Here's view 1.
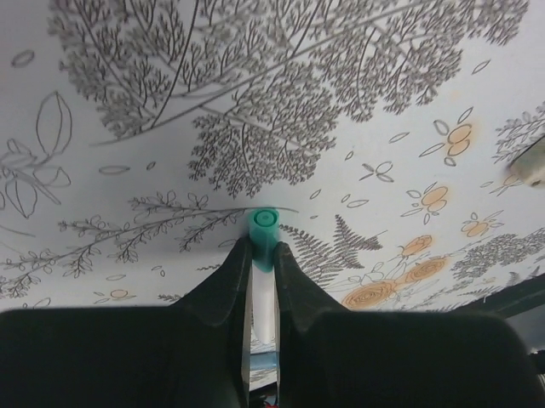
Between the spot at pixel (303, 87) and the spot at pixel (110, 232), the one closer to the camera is the spot at pixel (303, 87).
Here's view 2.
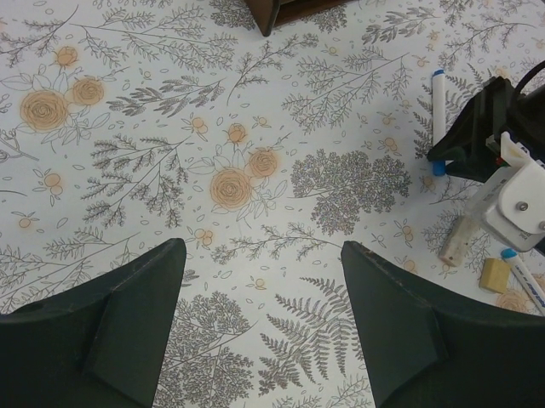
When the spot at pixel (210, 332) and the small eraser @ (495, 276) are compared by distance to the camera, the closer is the spot at pixel (210, 332).
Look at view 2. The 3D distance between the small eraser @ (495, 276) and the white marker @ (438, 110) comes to 19 cm.
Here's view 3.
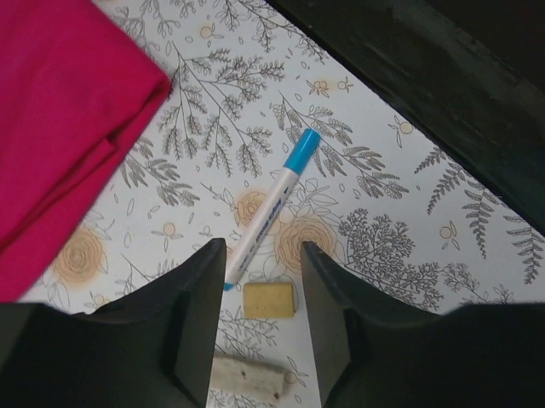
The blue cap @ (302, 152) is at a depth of 22 cm.
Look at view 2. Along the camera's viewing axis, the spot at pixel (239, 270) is 31 cm out.
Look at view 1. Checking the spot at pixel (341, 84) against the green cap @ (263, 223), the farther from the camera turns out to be the green cap @ (263, 223).
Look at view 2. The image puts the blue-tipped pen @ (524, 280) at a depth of 36 cm.
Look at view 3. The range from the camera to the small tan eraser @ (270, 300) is 21 cm.
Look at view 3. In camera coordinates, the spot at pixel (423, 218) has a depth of 22 cm.
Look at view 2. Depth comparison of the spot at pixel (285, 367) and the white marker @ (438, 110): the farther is the white marker @ (438, 110).
